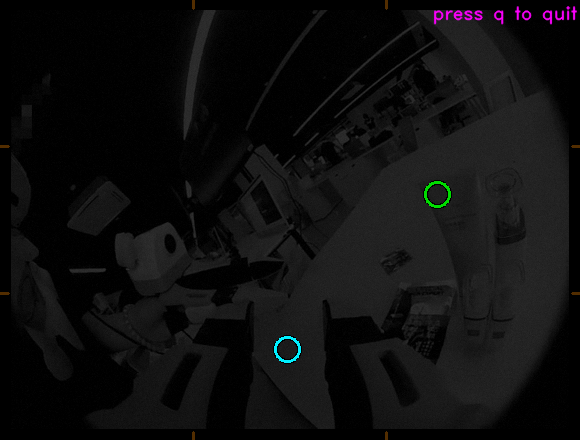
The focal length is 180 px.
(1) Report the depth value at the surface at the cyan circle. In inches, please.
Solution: It's roughly 12.9 inches from the lens.
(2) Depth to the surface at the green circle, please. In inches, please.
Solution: The depth is 4.7 inches.
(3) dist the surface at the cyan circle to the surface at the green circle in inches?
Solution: 15.3 inches or so.
